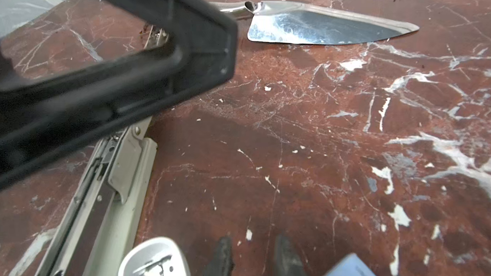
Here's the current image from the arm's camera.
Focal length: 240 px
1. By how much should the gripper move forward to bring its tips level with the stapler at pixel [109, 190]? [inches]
1.9 inches.
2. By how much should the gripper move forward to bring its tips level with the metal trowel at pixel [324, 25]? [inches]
7.3 inches.
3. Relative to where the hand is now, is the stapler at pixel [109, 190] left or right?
Left.
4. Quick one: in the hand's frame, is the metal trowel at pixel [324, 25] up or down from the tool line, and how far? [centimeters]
5.0 centimeters up.
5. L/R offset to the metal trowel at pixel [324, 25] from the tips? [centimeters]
7.7 centimeters right.
